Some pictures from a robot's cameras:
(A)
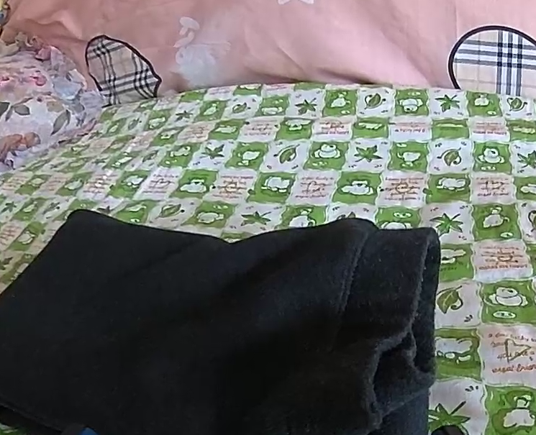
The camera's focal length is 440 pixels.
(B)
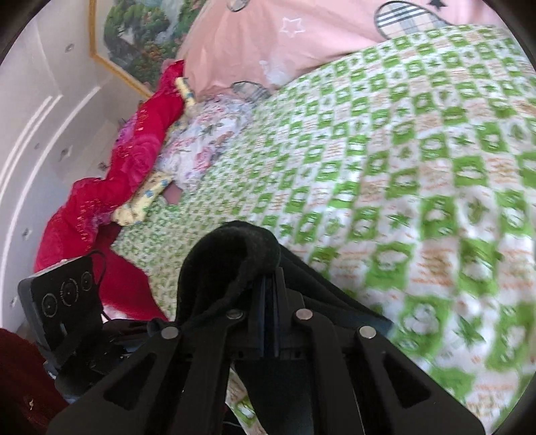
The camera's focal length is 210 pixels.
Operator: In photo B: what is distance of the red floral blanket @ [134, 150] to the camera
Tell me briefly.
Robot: From the lens, the red floral blanket @ [134, 150] is about 64.9 centimeters away.
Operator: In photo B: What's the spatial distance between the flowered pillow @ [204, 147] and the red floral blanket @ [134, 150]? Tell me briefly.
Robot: Between the flowered pillow @ [204, 147] and the red floral blanket @ [134, 150], the distance is 29.1 centimeters.
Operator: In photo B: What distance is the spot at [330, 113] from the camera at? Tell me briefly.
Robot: Along the camera's viewing axis, the spot at [330, 113] is 35.0 centimeters out.
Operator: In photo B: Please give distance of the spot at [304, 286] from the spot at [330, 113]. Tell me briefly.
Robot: The straight-line distance between the spot at [304, 286] and the spot at [330, 113] is 33.3 centimeters.
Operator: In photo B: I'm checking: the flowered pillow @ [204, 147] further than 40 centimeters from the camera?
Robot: Yes
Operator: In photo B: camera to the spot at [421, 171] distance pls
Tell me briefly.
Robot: The range from the camera to the spot at [421, 171] is 16.4 centimeters.
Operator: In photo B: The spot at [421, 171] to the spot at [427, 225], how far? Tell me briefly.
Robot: Measured in 3D, the distance from the spot at [421, 171] to the spot at [427, 225] is 6.8 centimeters.
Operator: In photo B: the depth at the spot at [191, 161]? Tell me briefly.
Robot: Measured from the camera, the spot at [191, 161] is 70.5 centimeters away.
